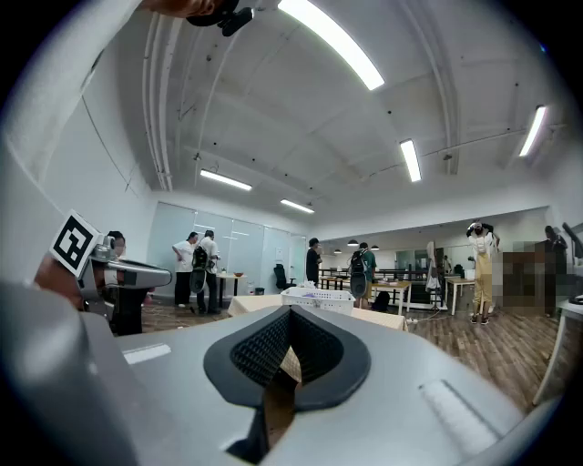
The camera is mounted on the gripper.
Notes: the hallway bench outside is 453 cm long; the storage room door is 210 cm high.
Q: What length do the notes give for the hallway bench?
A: 453 cm
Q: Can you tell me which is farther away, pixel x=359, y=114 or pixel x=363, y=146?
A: pixel x=363, y=146
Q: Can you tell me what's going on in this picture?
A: A wide-angle view from a gripper shows a large white room with a wood-look floor, ceiling lights, several tables, a white basket and a number of people standing around.
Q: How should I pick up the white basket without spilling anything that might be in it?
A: Grip it firmly by opposite sides of the rim and keep it level as you lift.
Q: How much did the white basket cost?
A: I can't tell its price from a photo.
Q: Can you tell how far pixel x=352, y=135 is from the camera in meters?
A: roughly 2.34 m
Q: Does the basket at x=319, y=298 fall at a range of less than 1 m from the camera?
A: yes
